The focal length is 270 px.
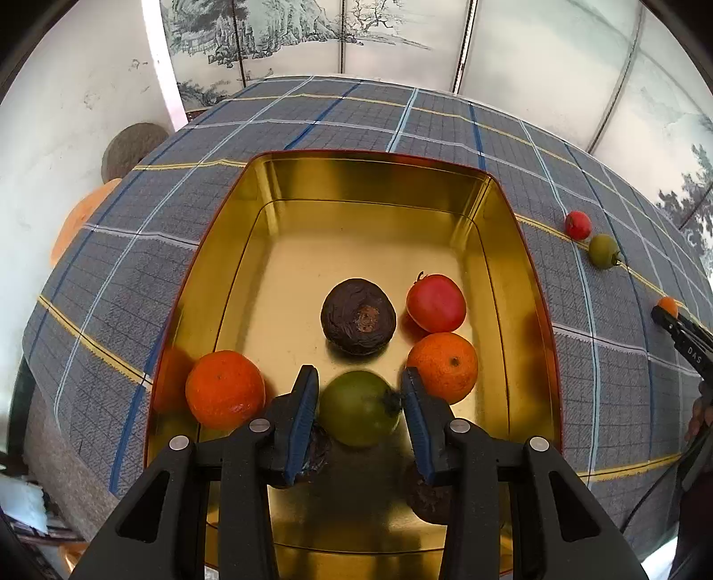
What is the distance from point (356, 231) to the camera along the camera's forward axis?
0.193 meters

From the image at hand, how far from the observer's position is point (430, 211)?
0.674 feet

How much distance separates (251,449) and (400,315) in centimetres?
11.8

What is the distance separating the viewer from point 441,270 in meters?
0.181

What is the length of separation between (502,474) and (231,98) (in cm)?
58.4

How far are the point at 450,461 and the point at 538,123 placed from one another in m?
0.955

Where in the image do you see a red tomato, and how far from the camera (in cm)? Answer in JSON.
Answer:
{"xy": [436, 304], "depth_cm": 13.7}

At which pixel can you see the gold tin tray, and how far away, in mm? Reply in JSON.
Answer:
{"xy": [374, 178], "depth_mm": 183}

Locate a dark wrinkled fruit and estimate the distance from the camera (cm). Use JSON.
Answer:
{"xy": [358, 316], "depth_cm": 13.3}

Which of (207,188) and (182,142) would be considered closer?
(207,188)

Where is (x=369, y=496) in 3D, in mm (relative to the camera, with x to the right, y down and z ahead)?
(6, 98, 113)

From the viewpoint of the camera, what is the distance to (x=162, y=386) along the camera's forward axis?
3.64 inches

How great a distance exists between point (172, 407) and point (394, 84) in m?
0.567

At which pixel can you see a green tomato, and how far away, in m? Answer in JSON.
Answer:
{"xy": [358, 408], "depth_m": 0.105}

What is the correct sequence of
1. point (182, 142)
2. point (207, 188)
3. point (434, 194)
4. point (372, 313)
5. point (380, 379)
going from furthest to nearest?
point (182, 142) → point (207, 188) → point (434, 194) → point (372, 313) → point (380, 379)

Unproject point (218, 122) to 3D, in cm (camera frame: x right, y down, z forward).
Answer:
(-20.6, -26.7, 30.3)

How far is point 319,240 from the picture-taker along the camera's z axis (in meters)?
0.188

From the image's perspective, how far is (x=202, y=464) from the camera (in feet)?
0.198

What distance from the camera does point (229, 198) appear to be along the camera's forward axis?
0.142m

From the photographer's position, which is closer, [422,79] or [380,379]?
[380,379]

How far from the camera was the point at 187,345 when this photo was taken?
11.5 cm
